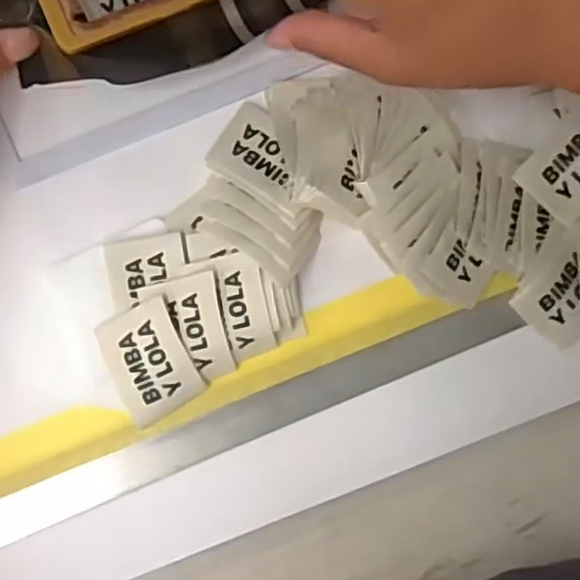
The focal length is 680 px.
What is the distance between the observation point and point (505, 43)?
0.24m

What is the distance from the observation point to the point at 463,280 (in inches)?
11.73

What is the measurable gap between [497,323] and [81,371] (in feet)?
0.60

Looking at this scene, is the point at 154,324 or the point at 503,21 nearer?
the point at 503,21

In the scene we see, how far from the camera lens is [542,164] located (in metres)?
0.30

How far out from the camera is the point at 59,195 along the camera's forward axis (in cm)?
29.4

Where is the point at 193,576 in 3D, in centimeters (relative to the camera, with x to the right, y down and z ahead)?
(-4.3, 12.8, 30.1)

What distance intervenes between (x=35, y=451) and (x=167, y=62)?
0.18 meters

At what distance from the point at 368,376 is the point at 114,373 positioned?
0.358ft

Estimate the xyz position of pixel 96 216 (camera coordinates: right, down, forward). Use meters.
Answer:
(-0.085, -0.032, 0.294)

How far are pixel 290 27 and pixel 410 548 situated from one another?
0.774 ft

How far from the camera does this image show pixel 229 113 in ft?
0.99

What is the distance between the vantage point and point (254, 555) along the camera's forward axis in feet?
1.00

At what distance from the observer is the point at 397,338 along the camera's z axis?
300 millimetres

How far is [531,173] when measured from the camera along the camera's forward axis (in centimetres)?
29.9

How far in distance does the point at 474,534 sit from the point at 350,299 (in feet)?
0.41

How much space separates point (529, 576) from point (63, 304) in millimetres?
215

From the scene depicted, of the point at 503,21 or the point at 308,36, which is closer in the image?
the point at 503,21

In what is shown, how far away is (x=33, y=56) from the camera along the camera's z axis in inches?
11.64

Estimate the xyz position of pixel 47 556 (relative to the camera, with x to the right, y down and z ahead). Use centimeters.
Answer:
(-10.4, 11.5, 28.7)
